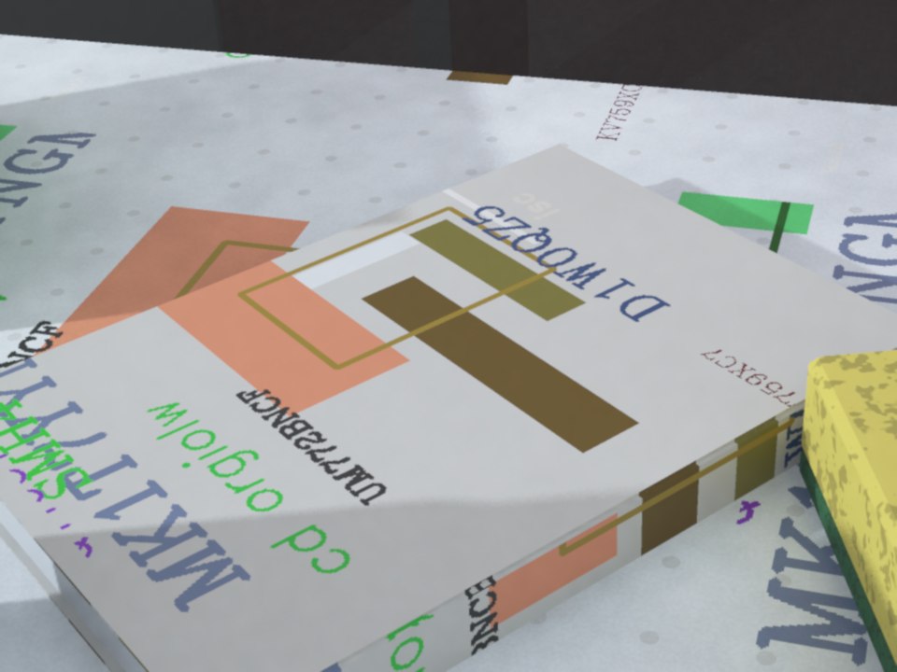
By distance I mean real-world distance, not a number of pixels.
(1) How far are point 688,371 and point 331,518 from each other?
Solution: 90 millimeters
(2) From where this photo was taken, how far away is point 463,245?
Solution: 405 millimeters
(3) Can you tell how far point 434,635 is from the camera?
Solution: 295 millimeters
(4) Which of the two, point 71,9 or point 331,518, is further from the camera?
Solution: point 71,9
